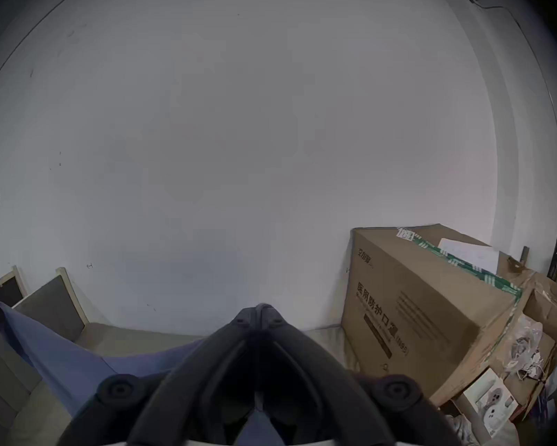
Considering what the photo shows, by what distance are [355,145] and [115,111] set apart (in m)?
0.98

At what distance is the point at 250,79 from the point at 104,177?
70.5 cm

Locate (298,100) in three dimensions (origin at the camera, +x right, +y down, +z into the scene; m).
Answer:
(0.080, -0.446, 0.630)

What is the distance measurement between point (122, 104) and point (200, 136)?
1.296ft

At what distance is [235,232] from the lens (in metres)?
0.72

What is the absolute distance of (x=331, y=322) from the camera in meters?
0.88

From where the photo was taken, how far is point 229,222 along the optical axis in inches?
27.91

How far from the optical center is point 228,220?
0.71m

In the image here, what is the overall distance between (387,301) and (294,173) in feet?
1.74

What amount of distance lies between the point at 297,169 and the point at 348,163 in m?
0.20

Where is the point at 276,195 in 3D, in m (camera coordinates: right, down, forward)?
(-0.006, -0.099, 0.708)

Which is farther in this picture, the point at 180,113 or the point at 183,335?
the point at 183,335

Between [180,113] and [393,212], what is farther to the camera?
[393,212]

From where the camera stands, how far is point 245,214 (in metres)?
0.71

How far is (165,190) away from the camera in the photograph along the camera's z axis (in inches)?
25.48

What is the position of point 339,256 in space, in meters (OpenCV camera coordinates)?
(0.256, 0.139, 0.799)

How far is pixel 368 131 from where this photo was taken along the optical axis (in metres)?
0.68

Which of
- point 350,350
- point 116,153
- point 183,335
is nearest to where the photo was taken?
point 116,153

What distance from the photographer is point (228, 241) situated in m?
0.73

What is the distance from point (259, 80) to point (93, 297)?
1.33 meters

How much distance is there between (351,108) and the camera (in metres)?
0.65

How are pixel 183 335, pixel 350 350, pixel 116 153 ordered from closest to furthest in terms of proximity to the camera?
pixel 116 153 → pixel 350 350 → pixel 183 335

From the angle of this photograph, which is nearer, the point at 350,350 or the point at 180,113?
the point at 180,113
